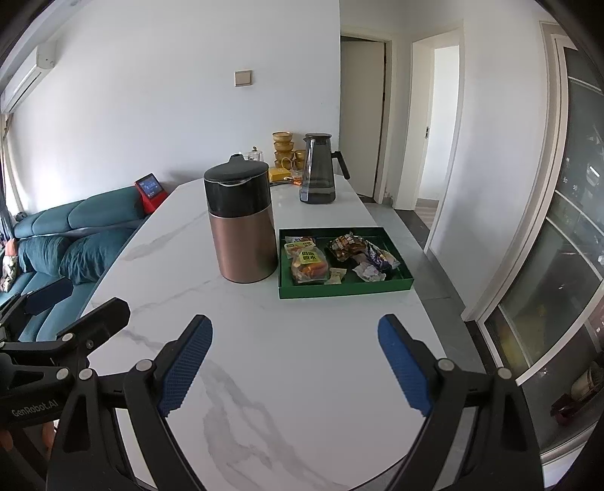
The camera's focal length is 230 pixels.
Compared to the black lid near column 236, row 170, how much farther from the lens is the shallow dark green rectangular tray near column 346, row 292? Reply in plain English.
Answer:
Taking the black lid near column 236, row 170 as the reference, the shallow dark green rectangular tray near column 346, row 292 is farther away by 7.3 centimetres.
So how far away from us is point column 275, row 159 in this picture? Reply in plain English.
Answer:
Point column 275, row 159 lies at roughly 115.9 centimetres from the camera.
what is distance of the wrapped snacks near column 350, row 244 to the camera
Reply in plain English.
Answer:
The camera sees the wrapped snacks near column 350, row 244 at a depth of 54.8 centimetres.
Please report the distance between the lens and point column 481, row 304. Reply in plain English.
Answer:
Point column 481, row 304 appears at a camera distance of 115.2 centimetres.
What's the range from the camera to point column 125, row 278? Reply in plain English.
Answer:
From the lens, point column 125, row 278 is about 51.1 centimetres away.
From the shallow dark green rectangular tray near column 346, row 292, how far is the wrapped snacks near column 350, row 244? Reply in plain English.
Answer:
The real-world distance between the shallow dark green rectangular tray near column 346, row 292 and the wrapped snacks near column 350, row 244 is approximately 12.8 centimetres.
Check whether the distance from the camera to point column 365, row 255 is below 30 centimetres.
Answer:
No.
